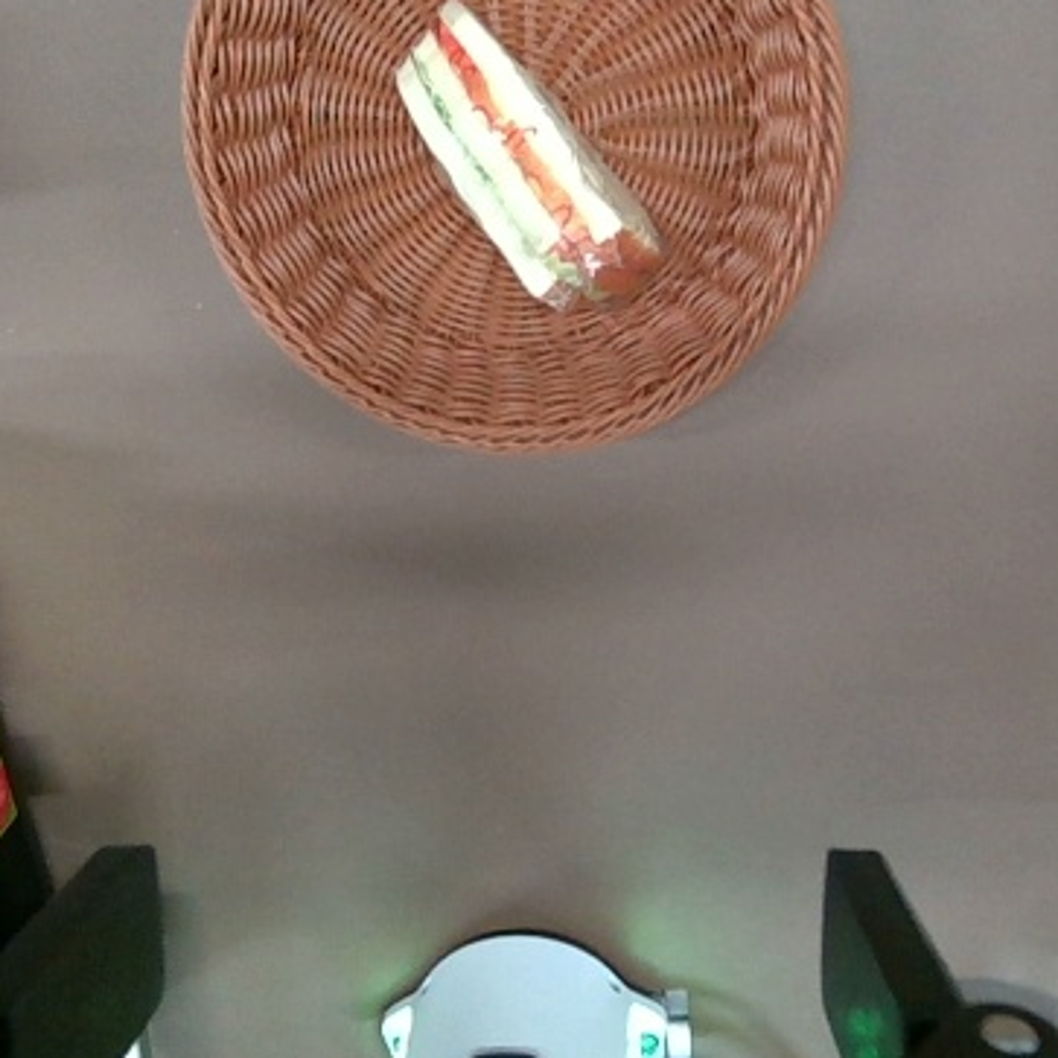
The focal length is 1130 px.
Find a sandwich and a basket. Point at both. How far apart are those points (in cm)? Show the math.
Sandwich: pixel (529, 153), depth ~ 45.9 cm
Basket: pixel (319, 287), depth ~ 55.2 cm
Offset across the image ~ 11.3 cm
Depth offset = 55.2 - 45.9 = 9.3 cm
Distance = sqrt(offset across the image**2 + depth offset**2) = sqrt(11.3**2 + 9.3**2) = 14.6 cm
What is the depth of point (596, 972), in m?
0.71
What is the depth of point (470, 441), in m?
0.55
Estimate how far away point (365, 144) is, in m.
0.54
